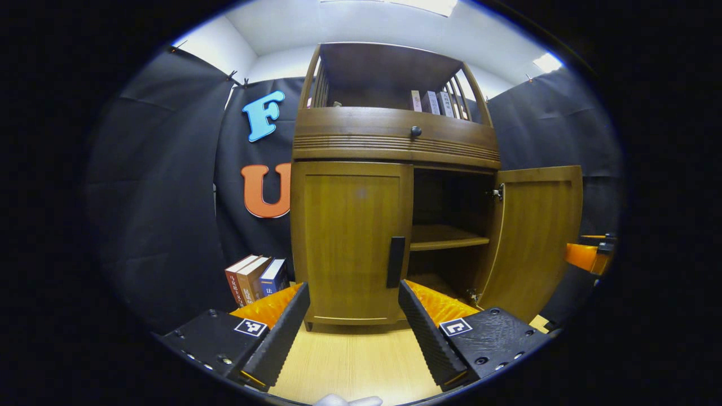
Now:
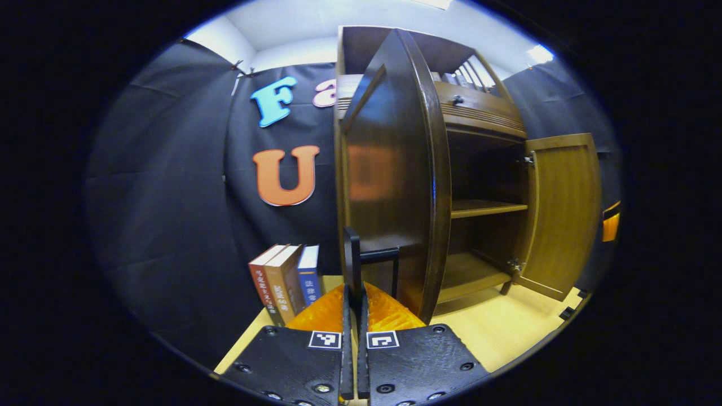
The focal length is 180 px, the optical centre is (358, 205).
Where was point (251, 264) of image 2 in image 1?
[227, 270]
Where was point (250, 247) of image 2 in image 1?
[235, 253]
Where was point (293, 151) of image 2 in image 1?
[277, 167]
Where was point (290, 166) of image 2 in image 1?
[273, 181]
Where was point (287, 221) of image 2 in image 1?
[268, 232]
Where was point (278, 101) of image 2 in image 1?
[266, 117]
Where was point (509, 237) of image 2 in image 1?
[471, 265]
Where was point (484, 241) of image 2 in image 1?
[450, 264]
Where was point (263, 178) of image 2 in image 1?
[249, 191]
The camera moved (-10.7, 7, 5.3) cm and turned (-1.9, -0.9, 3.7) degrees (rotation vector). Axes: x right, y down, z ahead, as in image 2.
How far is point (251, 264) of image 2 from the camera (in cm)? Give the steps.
Match in image 1: (227, 270)
Lens distortion: too large to triangulate
Estimated depth ≈ 32.9 cm
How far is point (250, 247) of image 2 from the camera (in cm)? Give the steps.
Match in image 1: (235, 253)
Lens distortion: too large to triangulate
Estimated depth ≈ 77.4 cm
